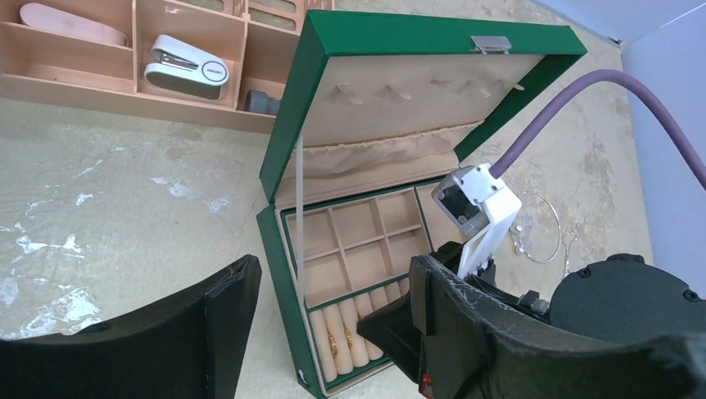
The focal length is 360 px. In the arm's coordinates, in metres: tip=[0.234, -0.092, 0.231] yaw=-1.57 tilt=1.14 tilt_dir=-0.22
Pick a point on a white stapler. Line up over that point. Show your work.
White stapler: pixel (190, 72)
Going straight down, the gripper lands at: (248, 282)
Gap right in the picture ≈ -0.072 m
Gap up in the picture ≈ 0.170 m
Picture right, in the arm's axes = (cos(yaw), sin(yaw)) = (cos(-1.57), sin(-1.57)) = (0.001, -1.000)
Picture up, in the arm's axes = (-sin(yaw), cos(yaw)) = (1.000, 0.001)
Move = gap right × picture right + gap up × picture up = -0.072 × (0.001, -1.000) + 0.170 × (1.000, 0.001) = (0.170, 0.072) m
New position = tip + move = (0.234, -0.092) + (0.170, 0.072) = (0.404, -0.020) m
Distance to move = √(0.170² + 0.072²) = 0.185 m
Lined up before moving (within 0.02 m)? 0.185 ≥ 0.02, so no
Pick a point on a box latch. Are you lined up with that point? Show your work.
Box latch: pixel (486, 45)
Going straight down, the gripper lands at: (248, 282)
Gap right in the picture ≈ 0.089 m
Gap up in the picture ≈ 0.133 m
Picture right, in the arm's axes = (cos(yaw), sin(yaw)) = (cos(-1.57), sin(-1.57)) = (0.001, -1.000)
Picture up, in the arm's axes = (-sin(yaw), cos(yaw)) = (1.000, 0.001)
Move = gap right × picture right + gap up × picture up = 0.089 × (0.001, -1.000) + 0.133 × (1.000, 0.001) = (0.133, -0.089) m
New position = tip + move = (0.234, -0.092) + (0.133, -0.089) = (0.367, -0.181) m
Distance to move = √(0.133² + (-0.089)²) = 0.160 m
Lined up (within 0.02 m)? 0.160 ≥ 0.02, so no
